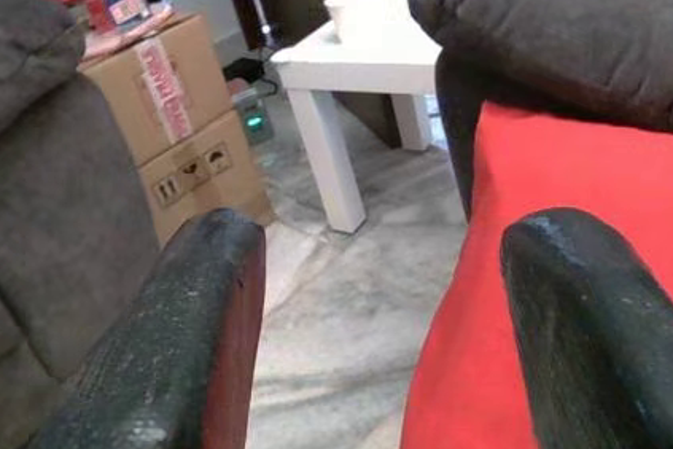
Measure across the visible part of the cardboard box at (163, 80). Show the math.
True size: about 16.2 cm
Opposite edges: (142, 42), (193, 132)
Size in the image = sqrt((193 - 142)^2 + (132 - 42)^2) = 103 px
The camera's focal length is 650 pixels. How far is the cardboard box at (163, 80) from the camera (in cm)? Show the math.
Depth = focal length * true size / size in the image = 650 * 16.2 / 103 = 102.2 cm
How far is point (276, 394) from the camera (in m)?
0.880
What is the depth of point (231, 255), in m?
0.082
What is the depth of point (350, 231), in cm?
112.2
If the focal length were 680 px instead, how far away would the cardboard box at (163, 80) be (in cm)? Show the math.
Depth = focal length * true size / size in the image = 680 * 16.2 / 103 = 107.0 cm
